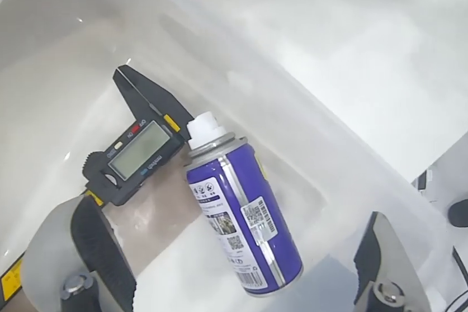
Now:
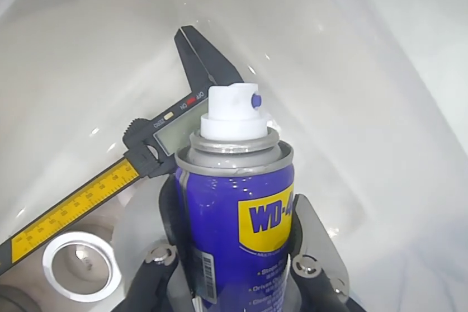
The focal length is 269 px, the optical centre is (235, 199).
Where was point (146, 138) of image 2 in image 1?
[103, 168]
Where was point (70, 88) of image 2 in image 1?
[32, 136]
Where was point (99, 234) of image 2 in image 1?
hidden
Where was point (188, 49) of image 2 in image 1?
[127, 85]
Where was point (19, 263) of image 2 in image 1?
[11, 300]
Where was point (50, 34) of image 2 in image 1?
[7, 93]
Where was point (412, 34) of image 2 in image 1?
[326, 31]
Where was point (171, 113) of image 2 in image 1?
[120, 143]
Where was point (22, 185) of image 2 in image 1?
[4, 229]
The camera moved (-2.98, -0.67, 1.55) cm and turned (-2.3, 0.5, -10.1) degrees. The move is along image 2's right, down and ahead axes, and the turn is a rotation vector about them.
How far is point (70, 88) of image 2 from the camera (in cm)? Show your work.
Match in image 1: (32, 136)
Lens distortion: too large to triangulate
Depth ≈ 15.4 cm
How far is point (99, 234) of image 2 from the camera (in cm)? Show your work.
Match in image 1: hidden, so can't triangulate
Depth ≈ 17.4 cm
